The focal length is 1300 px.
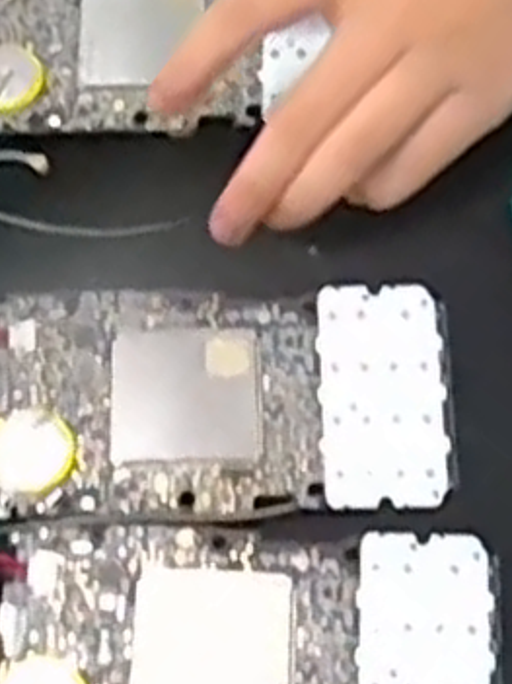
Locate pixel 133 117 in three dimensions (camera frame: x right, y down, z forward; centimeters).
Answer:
(-3.8, -6.9, 41.5)

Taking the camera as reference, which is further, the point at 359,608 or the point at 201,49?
the point at 201,49

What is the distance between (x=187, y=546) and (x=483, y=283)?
11.6 cm

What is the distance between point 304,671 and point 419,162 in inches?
5.82

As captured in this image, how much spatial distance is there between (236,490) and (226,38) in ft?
0.434

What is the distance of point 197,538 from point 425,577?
6.2 centimetres

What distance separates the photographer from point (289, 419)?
0.364 meters

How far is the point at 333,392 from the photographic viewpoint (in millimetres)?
368

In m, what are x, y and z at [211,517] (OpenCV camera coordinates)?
(-0.012, 0.048, 0.350)

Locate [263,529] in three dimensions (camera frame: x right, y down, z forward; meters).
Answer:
(0.002, 0.051, 0.349)

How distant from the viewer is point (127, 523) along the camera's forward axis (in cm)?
34.9

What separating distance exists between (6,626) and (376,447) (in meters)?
0.112

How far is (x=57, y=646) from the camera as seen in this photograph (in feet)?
1.098

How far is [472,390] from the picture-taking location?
14.46 inches

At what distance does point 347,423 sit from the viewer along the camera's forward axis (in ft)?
1.194

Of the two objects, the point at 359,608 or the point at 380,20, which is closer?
the point at 359,608

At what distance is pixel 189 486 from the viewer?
1.168ft

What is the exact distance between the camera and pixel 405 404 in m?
0.366

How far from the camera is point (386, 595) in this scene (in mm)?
340
